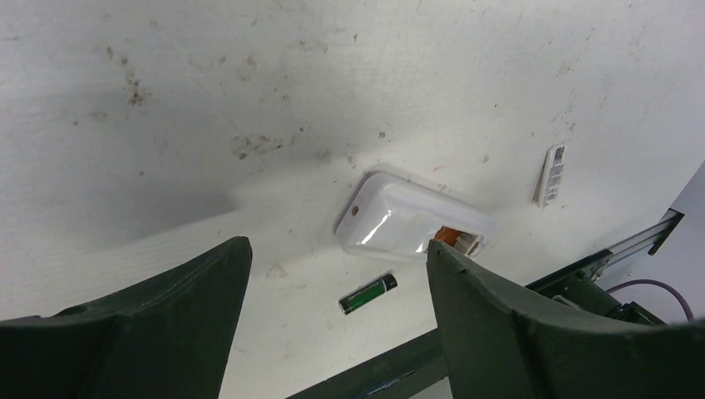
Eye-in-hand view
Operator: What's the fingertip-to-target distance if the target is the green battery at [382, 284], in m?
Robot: 0.114 m
